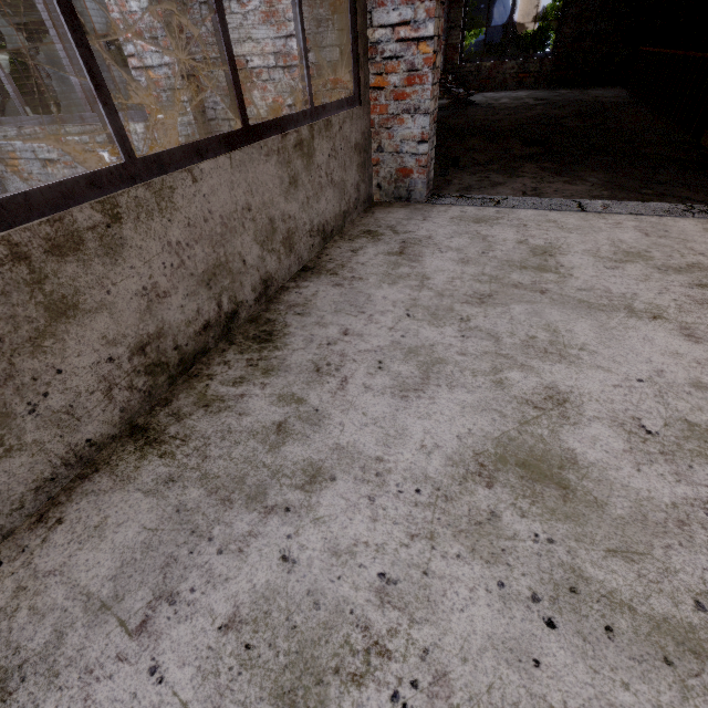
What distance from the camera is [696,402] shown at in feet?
4.47

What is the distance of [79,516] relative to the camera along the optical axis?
119 cm

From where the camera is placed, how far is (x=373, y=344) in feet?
5.83

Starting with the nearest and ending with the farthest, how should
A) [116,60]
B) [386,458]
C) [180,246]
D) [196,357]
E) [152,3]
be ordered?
[386,458] < [180,246] < [196,357] < [152,3] < [116,60]

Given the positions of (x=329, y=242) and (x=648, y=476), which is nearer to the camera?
(x=648, y=476)

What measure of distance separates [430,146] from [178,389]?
2915mm

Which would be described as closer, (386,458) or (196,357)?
(386,458)

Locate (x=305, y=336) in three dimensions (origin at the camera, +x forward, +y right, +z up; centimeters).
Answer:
(187, -25, 9)

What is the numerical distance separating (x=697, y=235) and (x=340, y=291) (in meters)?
2.50

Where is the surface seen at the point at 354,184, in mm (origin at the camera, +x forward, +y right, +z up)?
(3035, 5, 1456)

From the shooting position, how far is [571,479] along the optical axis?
116 centimetres

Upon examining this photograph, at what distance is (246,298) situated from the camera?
6.59 feet

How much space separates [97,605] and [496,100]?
11482 mm

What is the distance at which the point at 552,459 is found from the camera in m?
1.22

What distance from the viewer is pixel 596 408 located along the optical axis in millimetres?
1373

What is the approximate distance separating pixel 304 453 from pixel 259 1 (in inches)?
142

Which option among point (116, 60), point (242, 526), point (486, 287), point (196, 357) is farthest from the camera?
point (116, 60)

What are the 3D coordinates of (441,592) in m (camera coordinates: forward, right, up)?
(0.95, 0.24, -0.64)

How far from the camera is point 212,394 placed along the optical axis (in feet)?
5.20

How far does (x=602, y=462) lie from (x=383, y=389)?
82 centimetres

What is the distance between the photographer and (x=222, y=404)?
60.4 inches

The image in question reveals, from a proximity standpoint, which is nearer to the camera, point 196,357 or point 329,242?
point 196,357

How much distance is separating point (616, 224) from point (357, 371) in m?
2.47
